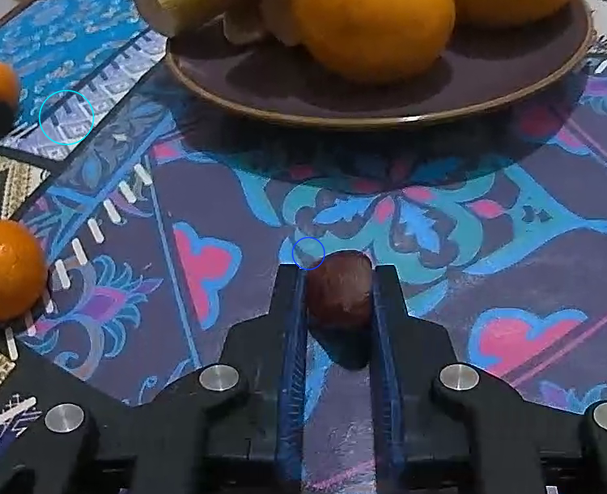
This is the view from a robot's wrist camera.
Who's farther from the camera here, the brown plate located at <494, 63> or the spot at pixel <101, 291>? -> The brown plate located at <494, 63>
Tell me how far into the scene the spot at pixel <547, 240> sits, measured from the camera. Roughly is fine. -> 5 inches
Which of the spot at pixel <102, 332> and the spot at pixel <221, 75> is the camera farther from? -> The spot at pixel <221, 75>
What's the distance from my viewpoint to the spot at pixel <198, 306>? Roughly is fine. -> 6 inches
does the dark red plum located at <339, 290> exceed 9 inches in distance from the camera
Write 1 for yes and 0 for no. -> 0
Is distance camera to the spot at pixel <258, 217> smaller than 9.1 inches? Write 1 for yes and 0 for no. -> 1
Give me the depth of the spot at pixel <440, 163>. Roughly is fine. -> 6 inches
